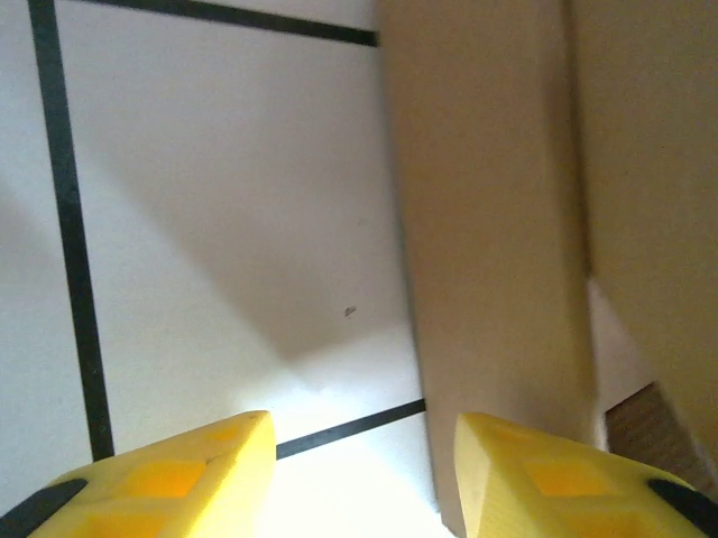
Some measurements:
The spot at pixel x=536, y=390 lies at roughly 3.5 inches from the camera.
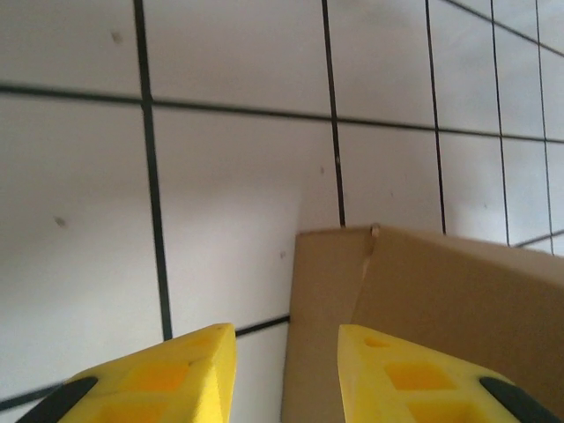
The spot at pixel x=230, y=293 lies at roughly 6.1 inches from the camera.
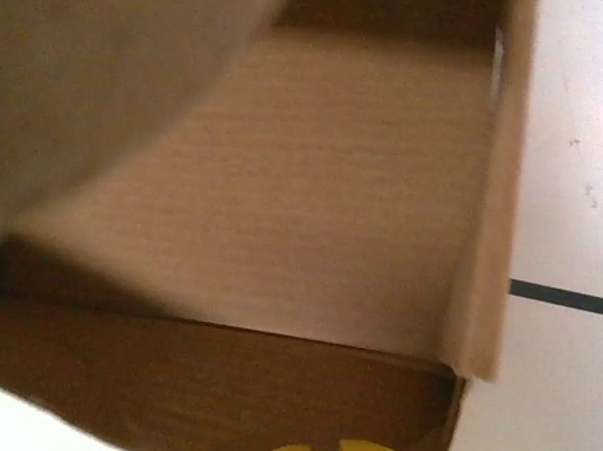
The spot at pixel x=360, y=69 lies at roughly 6.2 inches from the camera.
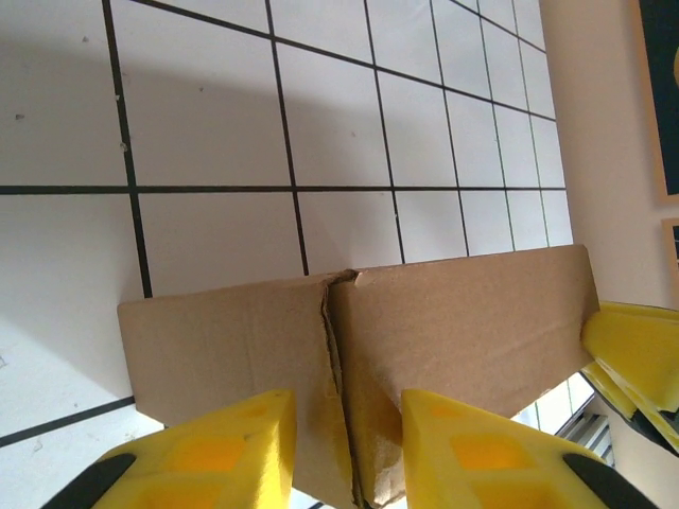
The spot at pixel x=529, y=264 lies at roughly 6.2 inches from the camera.
